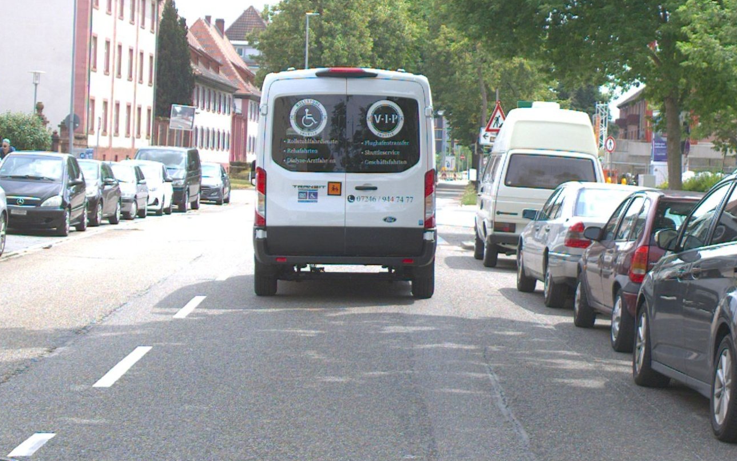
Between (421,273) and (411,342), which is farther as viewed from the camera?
(421,273)

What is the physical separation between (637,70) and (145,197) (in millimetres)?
12423

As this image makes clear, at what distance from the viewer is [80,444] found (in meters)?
10.4

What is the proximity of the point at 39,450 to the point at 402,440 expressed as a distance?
1.97 m

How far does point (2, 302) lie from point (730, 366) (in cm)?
1047

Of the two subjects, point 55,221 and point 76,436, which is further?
point 55,221

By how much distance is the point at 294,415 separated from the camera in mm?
11784

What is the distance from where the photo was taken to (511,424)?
11574 millimetres

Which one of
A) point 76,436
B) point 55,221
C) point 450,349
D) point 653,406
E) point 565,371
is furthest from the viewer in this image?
point 55,221

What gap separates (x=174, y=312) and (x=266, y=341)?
2829 mm

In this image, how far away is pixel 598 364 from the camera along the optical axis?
15486 millimetres

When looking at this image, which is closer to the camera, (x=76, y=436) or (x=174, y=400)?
(x=76, y=436)

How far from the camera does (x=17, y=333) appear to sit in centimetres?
1703

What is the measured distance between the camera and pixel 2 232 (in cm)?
2822

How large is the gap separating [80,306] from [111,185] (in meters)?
23.3

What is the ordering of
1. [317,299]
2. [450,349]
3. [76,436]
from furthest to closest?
[317,299] → [450,349] → [76,436]

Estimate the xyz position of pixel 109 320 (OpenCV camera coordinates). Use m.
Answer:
(-2.43, 0.84, 18.42)

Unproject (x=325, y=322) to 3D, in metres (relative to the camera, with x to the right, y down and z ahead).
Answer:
(-0.40, 0.86, 18.50)

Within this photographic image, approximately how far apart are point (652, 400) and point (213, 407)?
321cm

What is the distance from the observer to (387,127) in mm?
20404

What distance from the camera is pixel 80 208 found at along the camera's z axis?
122 feet

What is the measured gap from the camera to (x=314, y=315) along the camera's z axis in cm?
1929

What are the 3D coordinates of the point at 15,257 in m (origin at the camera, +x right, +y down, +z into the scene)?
(-5.11, 0.40, 28.38)
